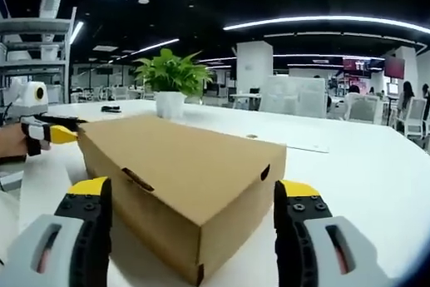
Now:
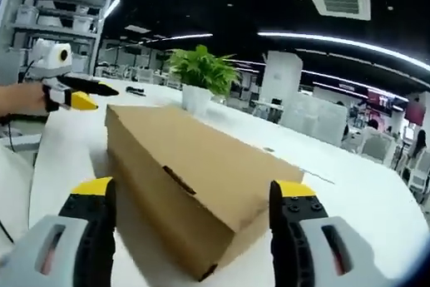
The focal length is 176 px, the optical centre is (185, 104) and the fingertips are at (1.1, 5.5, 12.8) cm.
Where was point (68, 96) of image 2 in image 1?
[47, 131]
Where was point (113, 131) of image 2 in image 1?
[87, 151]
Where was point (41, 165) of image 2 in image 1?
[25, 197]
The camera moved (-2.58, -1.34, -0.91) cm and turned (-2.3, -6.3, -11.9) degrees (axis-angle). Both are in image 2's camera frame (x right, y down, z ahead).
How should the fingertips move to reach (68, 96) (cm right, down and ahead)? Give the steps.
Match in image 1: (47, 131)
Lens distortion: too large to triangulate
Estimated depth ≈ 24.8 cm
Right of the camera ≈ -19.8 cm
Down from the camera ≈ -1.5 cm
Offset = (right, down, depth) − fingertips = (-19.8, -1.5, 24.8) − (1.1, 5.5, 12.8) = (-20.9, -7.0, 12.0) cm
Would the fingertips close on that exact spot? no
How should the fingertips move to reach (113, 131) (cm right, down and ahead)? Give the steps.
Match in image 1: (87, 151)
Lens distortion: too large to triangulate
Estimated depth ≈ 26.8 cm
Right of the camera ≈ -11.8 cm
Down from the camera ≈ 4.5 cm
Offset = (right, down, depth) − fingertips = (-11.8, 4.5, 26.8) − (1.1, 5.5, 12.8) = (-12.9, -1.0, 14.0) cm
Would the fingertips close on that exact spot? no
